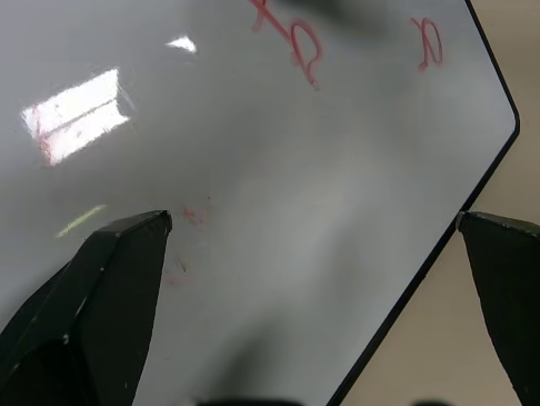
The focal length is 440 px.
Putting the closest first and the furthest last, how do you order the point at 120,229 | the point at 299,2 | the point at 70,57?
the point at 120,229 < the point at 70,57 < the point at 299,2

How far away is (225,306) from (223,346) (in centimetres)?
1.2

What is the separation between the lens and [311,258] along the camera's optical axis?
15.6cm

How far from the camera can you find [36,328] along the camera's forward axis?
61mm

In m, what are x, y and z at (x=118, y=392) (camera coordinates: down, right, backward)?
(0.031, -0.024, -0.072)

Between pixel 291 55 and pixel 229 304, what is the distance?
91 millimetres

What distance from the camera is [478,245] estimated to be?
0.316 ft

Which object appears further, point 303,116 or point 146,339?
point 303,116

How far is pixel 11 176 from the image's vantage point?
0.105 metres

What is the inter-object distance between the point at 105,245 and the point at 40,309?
1.4 cm

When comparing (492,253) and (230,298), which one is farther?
(230,298)

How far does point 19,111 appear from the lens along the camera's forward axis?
107 mm

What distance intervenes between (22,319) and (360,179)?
13.5cm

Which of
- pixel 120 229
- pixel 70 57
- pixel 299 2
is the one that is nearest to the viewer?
pixel 120 229

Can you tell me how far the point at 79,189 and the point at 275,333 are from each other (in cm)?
7.4

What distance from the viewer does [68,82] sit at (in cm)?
11.4

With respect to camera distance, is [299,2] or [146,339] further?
[299,2]

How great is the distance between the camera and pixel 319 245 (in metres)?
0.159

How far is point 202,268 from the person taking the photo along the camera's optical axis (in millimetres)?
130

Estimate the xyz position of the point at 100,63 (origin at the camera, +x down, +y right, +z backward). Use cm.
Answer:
(-3.8, -4.6, -11.9)

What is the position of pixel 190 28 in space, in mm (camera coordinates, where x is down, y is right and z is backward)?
(-55, -25, -136)

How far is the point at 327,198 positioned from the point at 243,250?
1.65 inches

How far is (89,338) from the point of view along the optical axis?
63 millimetres
